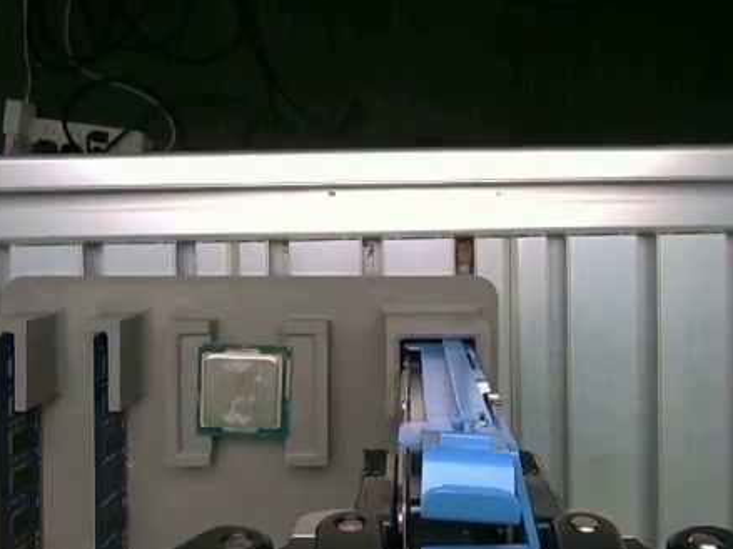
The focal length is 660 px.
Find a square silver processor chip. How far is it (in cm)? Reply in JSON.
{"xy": [242, 379], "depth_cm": 26.5}
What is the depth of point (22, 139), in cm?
108.3
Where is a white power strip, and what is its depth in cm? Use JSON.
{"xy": [27, 134], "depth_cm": 108.9}
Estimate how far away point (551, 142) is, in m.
1.120
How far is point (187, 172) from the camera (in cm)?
28.2
